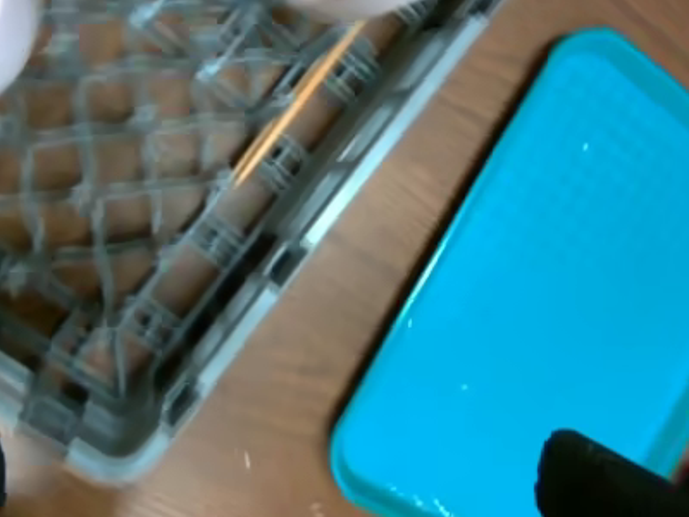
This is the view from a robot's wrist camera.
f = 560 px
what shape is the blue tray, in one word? rectangular
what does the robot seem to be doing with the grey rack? handling a thin wooden stick at the rack
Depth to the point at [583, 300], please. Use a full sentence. In camera coordinates, the point at [583, 300] has a depth of 49.5 centimeters.
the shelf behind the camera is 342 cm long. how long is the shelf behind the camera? 342 cm
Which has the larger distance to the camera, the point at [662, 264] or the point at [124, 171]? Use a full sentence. Measured from the camera, the farther of the point at [662, 264] and the point at [124, 171] is the point at [662, 264].
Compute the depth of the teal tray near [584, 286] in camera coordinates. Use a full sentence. The teal tray near [584, 286] sits 49.4 centimeters from the camera.
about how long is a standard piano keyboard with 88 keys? a standard 88-key piano keyboard is about 122 cm long.
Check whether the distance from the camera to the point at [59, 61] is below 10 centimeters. Nope
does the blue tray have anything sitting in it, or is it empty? it looks empty
